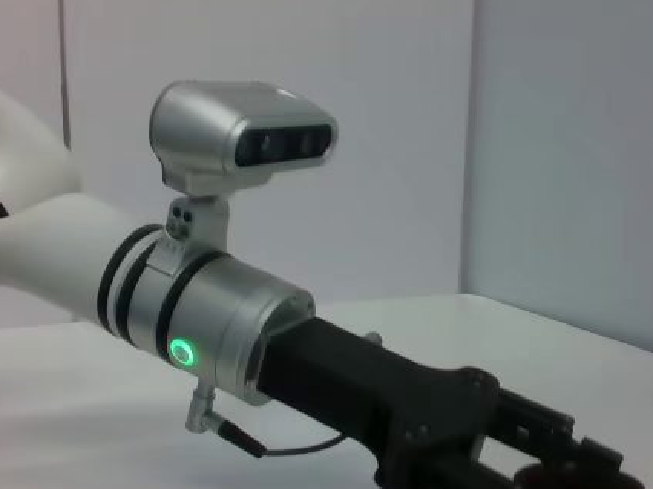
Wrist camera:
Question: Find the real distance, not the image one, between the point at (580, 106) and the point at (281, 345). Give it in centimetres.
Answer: 51.7 cm or so.

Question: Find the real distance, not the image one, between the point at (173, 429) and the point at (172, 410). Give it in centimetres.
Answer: 3.7 cm or so.

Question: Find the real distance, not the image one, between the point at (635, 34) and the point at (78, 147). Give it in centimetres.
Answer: 46.4 cm or so.

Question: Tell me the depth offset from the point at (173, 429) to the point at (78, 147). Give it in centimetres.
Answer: That's about 23.6 cm.

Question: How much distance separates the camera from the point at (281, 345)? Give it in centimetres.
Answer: 38.8 cm or so.

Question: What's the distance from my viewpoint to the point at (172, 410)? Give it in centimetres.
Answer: It's 58.8 cm away.

